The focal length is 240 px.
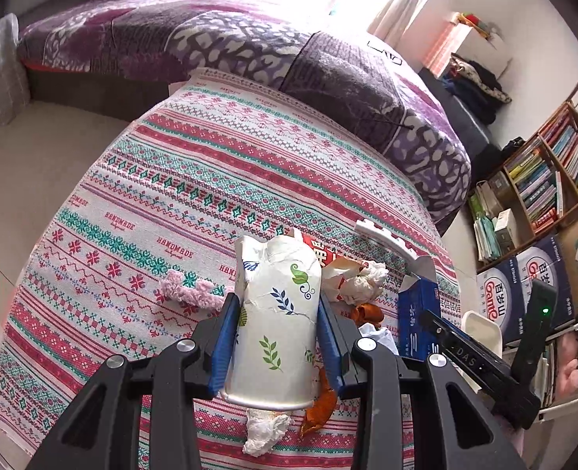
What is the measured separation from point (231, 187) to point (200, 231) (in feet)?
0.226

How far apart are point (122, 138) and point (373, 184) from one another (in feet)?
1.274

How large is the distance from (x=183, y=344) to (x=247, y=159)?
0.271 metres

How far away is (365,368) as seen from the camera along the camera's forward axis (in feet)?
0.225

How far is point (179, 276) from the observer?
0.200 metres

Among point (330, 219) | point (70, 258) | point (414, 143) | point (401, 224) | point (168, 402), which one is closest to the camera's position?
point (168, 402)

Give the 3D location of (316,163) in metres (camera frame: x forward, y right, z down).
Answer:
(0.342, 0.041, -0.105)

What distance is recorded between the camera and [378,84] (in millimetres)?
459

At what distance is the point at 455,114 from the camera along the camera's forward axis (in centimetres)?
115.4

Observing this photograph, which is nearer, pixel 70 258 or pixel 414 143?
pixel 70 258

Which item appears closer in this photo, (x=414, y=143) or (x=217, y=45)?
(x=217, y=45)

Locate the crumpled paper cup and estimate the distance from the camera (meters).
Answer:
(277, 314), 0.098 meters

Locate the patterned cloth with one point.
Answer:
[144,200]

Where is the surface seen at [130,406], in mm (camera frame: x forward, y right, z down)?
(49, -48, 53)

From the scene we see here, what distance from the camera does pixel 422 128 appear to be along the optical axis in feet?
1.490

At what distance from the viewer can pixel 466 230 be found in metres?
1.020

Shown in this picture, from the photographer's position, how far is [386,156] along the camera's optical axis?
1.612 ft

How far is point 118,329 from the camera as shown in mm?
166

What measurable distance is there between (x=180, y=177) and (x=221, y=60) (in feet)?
1.079
